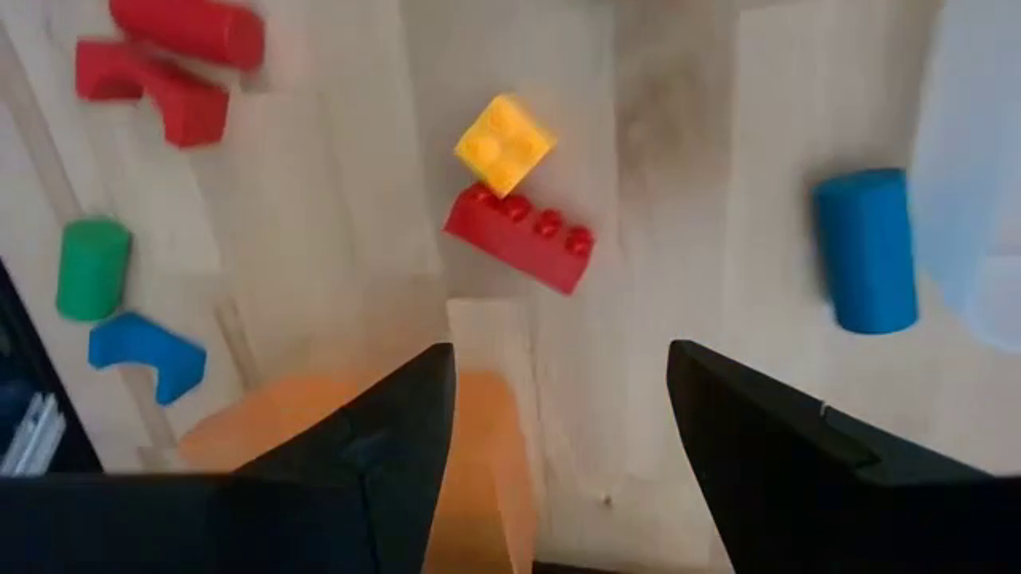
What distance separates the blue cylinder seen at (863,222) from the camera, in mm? It's 195 millimetres away.
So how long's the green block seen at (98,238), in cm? 6.7 centimetres end to end.
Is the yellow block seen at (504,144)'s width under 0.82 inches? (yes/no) no
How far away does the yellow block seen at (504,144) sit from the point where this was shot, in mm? About 224 millimetres from the camera.
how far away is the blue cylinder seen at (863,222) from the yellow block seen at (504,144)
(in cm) The distance is about 14.4 centimetres.
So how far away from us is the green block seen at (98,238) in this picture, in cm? Somewhere near 30.9 centimetres.
